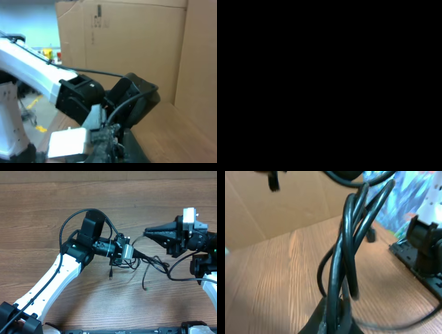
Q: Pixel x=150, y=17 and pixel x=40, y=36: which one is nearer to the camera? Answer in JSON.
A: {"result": "pixel x=150, y=17"}
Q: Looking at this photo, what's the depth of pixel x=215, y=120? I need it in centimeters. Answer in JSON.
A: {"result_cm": 63.8}
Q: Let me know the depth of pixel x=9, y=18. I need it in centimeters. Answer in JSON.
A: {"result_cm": 339.6}
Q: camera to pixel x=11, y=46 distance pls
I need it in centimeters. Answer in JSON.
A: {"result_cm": 31.6}
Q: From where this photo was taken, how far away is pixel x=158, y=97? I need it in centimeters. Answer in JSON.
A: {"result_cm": 22.7}
